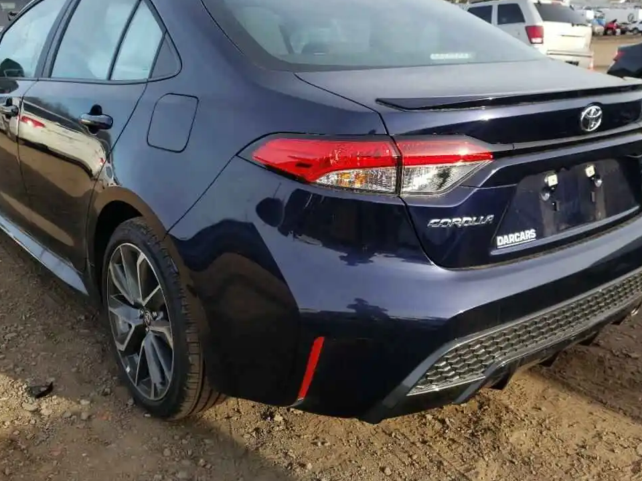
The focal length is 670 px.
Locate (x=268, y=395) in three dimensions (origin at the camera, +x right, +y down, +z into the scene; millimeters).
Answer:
(-160, 471, 2062)

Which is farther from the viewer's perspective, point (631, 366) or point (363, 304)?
point (631, 366)

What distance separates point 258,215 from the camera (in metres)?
1.91

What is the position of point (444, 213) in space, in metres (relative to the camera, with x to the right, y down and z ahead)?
(0.33, -0.07, 1.82)

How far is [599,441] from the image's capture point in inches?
97.0

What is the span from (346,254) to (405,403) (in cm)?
48

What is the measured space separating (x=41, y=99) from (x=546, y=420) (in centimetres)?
257

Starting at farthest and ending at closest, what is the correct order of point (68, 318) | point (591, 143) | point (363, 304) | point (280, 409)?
point (68, 318)
point (280, 409)
point (591, 143)
point (363, 304)

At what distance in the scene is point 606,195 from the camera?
7.48 ft

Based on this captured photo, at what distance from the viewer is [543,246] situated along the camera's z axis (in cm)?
206

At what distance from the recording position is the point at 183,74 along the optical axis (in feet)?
7.44

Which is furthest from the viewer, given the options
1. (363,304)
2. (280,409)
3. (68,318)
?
(68,318)

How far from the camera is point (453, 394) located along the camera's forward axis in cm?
200

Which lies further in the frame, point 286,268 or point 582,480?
point 582,480

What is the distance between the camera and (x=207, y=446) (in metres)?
2.47

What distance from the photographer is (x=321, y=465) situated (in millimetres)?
2366

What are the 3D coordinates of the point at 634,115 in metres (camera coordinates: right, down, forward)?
(1.09, -0.43, 2.31)

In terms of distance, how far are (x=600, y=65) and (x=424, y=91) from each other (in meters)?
20.8

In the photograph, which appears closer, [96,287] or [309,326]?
[309,326]

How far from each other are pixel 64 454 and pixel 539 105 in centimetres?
199

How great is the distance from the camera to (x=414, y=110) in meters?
1.81

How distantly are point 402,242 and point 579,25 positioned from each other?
12.5 metres

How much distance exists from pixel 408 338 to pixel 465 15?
184 centimetres
